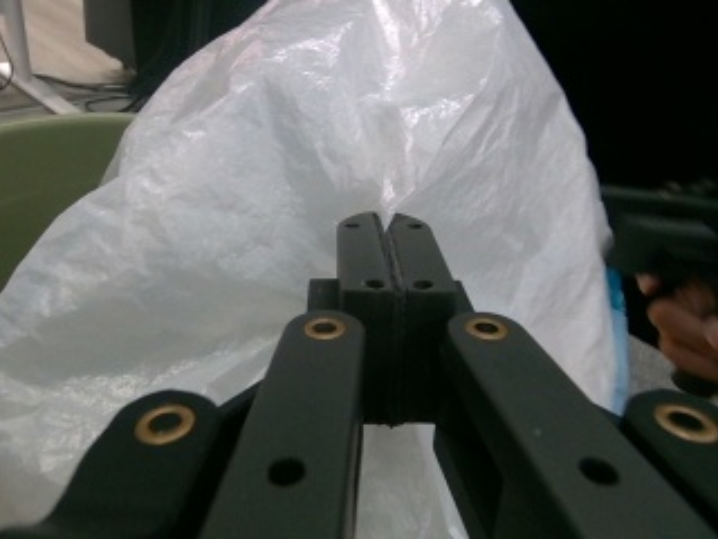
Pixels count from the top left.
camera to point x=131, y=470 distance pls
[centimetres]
Estimated at 5.2 centimetres.
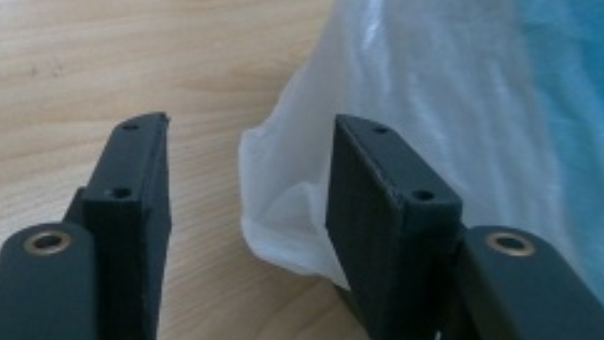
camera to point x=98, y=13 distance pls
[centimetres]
Estimated at 24.0 centimetres.
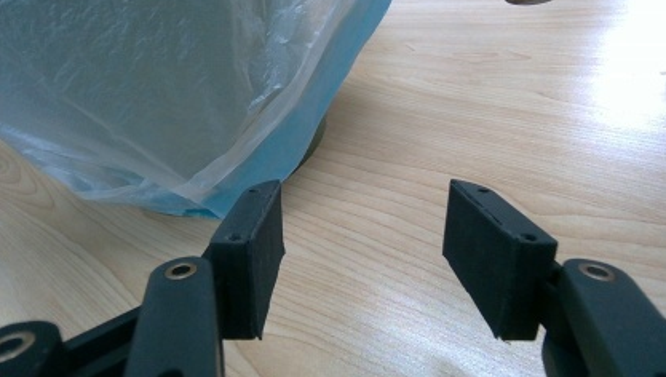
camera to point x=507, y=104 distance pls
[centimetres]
Estimated at 23.9 centimetres.
